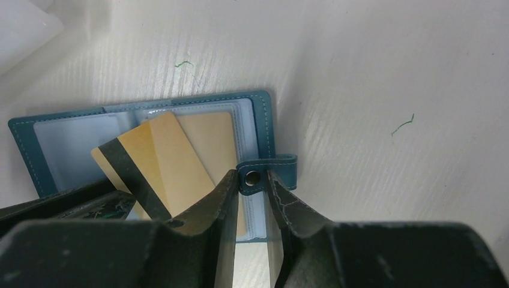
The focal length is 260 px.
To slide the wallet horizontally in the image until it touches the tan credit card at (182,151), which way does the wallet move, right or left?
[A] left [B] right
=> B
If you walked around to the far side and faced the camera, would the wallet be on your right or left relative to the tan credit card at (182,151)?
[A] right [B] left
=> A
